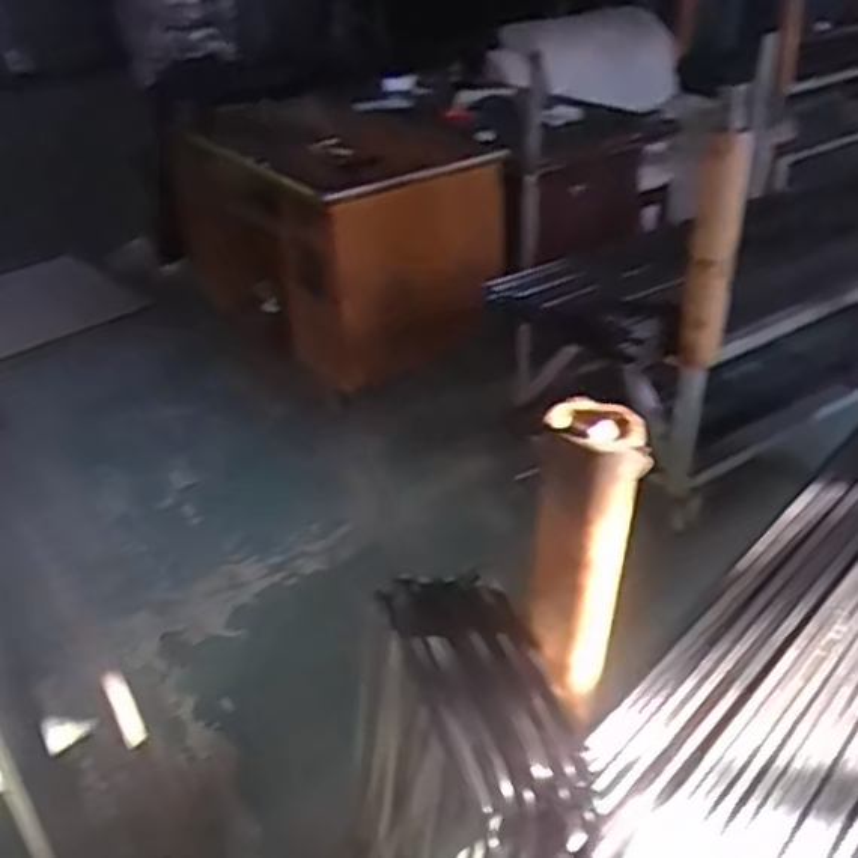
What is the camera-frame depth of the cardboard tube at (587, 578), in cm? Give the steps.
Edges: (626, 405), (571, 710)
Physical size parallel to the image plane ≈ 32.1 cm
Size in the image = √((626 - 571)² + (710 - 405)²) = 310 px
Focal length ≈ 890 px
Depth = focal length × physical size / size in the image = 890 × 32.1 / 310 = 92.2 cm
